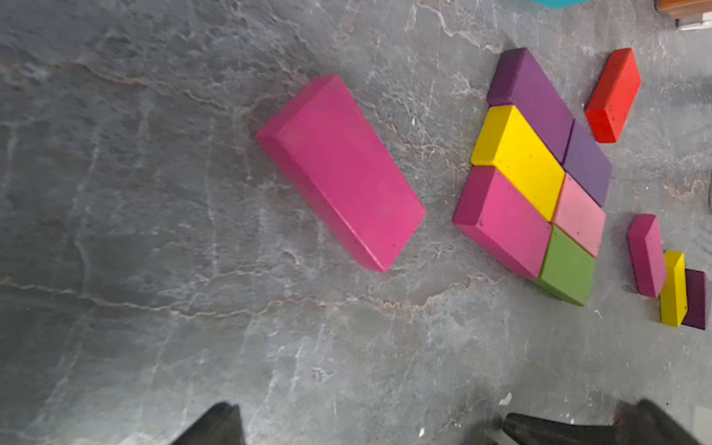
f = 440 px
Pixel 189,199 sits 131 mm from the camera.
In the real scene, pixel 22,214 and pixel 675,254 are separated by 454 mm, point to point.
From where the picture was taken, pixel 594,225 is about 254 mm away.
